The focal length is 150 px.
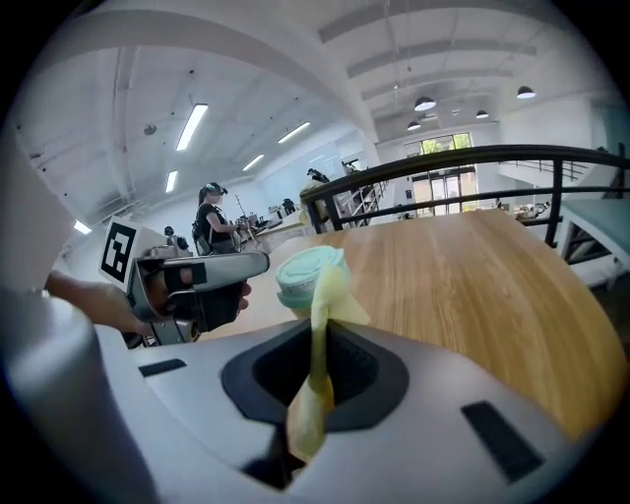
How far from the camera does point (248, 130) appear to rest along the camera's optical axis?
12.415ft

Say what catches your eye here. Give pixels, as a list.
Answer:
- yellow cloth (324, 314)
- black railing (472, 161)

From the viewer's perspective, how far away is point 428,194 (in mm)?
5657

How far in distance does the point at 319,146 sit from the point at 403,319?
19.144ft

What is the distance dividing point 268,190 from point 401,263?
21.369 feet

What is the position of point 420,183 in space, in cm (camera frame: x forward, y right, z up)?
(591.1, 476.3, 297.0)

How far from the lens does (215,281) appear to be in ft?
0.390

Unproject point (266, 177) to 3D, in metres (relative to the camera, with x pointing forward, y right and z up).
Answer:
(5.753, -2.276, 2.916)

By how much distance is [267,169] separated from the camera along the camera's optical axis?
5627 millimetres

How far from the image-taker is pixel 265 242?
6.269 ft

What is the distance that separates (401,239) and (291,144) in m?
5.892

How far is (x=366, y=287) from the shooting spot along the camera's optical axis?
0.358 m

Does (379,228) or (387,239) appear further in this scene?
(379,228)

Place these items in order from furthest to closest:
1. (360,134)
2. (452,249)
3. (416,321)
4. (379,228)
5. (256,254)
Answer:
(360,134)
(379,228)
(452,249)
(416,321)
(256,254)

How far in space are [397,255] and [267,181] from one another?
6.498m

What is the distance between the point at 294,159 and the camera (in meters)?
5.173

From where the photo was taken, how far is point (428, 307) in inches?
9.50

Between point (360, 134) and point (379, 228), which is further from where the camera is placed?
point (360, 134)
